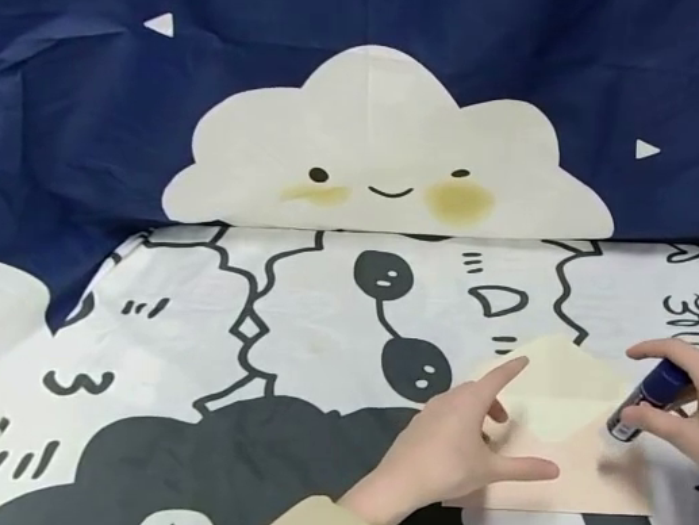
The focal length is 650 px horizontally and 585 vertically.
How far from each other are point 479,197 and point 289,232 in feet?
0.757

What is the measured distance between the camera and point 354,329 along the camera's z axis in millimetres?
655

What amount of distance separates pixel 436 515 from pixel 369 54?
1.371 feet

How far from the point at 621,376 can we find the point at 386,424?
21.4cm

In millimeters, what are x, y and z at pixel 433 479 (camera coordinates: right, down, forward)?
(48, 141, 375)

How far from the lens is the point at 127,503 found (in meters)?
0.556

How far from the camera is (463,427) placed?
1.316ft

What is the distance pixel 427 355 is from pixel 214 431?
19.2 cm

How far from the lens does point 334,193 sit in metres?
0.719

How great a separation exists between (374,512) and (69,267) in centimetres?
48.6

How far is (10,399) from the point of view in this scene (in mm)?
668

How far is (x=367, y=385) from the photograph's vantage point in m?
0.598

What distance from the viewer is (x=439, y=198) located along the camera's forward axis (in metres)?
0.697

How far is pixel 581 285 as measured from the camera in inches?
25.68

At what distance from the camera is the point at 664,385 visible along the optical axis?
380mm

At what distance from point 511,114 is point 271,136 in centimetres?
23.3

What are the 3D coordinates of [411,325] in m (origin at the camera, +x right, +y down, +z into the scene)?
(0.061, 0.069, 0.645)

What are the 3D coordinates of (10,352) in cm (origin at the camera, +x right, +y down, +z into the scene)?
(-30.1, 9.4, 70.6)
